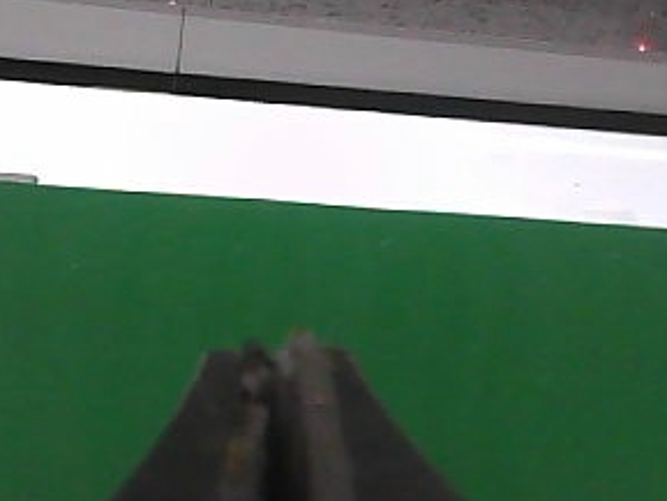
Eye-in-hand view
**Report the depth value at the point at 575,51. Roughly is fine. Reply in plain English.**
62 cm, roughly.

**What's the depth to the point at 603,215? Roughly is fine. Reply in plain English.**
The camera is 59 cm from the point at 603,215.

**depth from camera for the point at 640,474
Roughly is fine. Reply in plain English.**
About 37 cm from the camera.

**Is the point at 181,40 farther from the camera than the point at 33,435, or is it the other way around? Reply in plain English.**
The point at 181,40 is more distant.

**the depth at the point at 102,114? Roughly is fine. Reply in plain English.**
I'd say 59 cm.

**Estimate the camera's range to the point at 527,402. Roughly is fine. Reply in plain English.**
39 cm, roughly.

**Q: distance between the point at 33,435 and the point at 603,215? Roughly is fine. Reply in plain English.**
I get 34 cm.

